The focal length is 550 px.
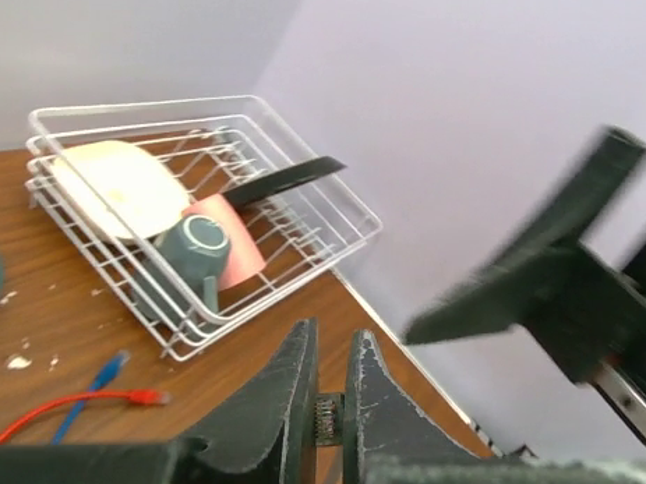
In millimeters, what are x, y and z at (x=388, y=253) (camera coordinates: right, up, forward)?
(108, -18, 885)

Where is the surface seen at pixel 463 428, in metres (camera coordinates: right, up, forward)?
(0.211, -0.280, 0.794)

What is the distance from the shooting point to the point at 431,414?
774mm

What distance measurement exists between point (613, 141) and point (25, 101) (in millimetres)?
656

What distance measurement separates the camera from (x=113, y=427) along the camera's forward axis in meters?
0.534

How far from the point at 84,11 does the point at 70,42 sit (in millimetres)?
41

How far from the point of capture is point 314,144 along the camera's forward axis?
3.010 ft

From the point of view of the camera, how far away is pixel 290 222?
0.897 meters

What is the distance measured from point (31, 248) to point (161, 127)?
0.285 m

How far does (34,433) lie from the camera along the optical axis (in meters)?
0.495

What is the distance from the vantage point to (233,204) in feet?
2.276

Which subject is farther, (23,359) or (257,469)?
(23,359)

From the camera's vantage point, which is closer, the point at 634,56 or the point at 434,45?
the point at 634,56

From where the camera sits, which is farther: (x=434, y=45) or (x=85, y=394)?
(x=434, y=45)

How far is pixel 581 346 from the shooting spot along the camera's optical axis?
23.0 cm

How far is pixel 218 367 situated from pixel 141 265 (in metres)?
0.150

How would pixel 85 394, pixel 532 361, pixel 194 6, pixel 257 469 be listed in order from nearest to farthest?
pixel 257 469
pixel 85 394
pixel 194 6
pixel 532 361

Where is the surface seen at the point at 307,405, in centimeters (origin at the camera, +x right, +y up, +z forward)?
(-0.3, -3.3, 11.0)

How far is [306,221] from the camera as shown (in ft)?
3.015

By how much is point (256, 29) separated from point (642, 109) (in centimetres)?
55.6

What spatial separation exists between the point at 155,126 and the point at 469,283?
69.7cm

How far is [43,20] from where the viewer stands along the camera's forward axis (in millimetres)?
596

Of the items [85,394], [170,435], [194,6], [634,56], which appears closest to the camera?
[85,394]
